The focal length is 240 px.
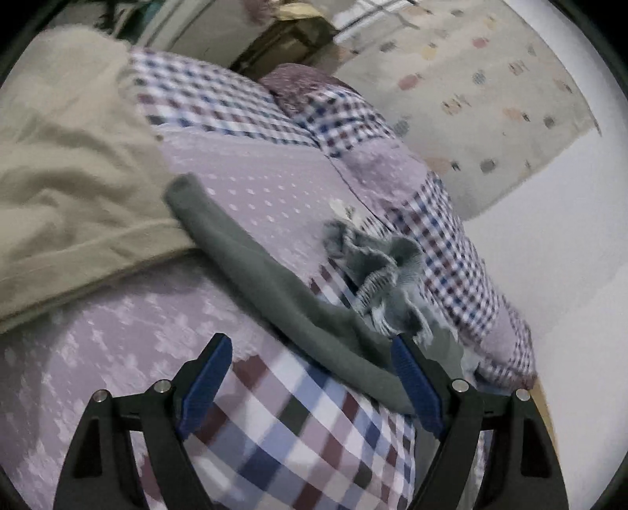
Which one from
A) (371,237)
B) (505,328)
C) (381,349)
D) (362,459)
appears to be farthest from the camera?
(505,328)

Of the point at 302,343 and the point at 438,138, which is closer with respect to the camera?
the point at 302,343

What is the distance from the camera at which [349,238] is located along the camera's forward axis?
1.049ft

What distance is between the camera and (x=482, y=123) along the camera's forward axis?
0.797 meters

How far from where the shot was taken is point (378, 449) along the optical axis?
18.6 centimetres

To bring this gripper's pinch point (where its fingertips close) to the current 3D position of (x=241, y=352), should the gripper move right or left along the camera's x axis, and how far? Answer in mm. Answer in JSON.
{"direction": "left", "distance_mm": 44}

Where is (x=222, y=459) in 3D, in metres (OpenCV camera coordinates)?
(-0.049, 0.105, 0.099)

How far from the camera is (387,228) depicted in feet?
2.279

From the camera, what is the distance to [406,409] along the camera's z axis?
0.819 ft

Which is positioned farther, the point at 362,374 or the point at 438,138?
the point at 438,138

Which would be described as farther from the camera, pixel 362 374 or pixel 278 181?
pixel 278 181

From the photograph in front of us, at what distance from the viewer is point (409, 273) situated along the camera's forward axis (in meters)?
0.330

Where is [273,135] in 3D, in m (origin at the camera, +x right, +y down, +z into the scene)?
(-0.074, -0.283, 0.438)

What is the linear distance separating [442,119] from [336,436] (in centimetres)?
129.3

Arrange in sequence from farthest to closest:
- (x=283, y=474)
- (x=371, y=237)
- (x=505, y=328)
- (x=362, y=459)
(x=505, y=328)
(x=371, y=237)
(x=362, y=459)
(x=283, y=474)

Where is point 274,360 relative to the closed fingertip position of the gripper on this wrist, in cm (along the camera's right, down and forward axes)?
(-2.4, 2.7, 3.2)

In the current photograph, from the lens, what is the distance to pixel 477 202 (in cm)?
98.3

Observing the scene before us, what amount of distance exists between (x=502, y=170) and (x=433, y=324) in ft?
3.553

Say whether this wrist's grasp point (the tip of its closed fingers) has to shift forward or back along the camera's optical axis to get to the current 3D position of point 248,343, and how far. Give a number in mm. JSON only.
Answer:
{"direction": "forward", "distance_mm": 23}

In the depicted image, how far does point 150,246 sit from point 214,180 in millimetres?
143

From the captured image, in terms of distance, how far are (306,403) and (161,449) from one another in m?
0.135

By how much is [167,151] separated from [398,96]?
1.186m

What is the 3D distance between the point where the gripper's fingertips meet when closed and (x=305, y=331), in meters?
0.051

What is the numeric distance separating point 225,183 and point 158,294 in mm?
162

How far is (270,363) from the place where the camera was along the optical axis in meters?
0.158

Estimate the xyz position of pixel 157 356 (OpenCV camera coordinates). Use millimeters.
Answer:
(-82, 45, 106)

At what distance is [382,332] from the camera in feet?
0.865
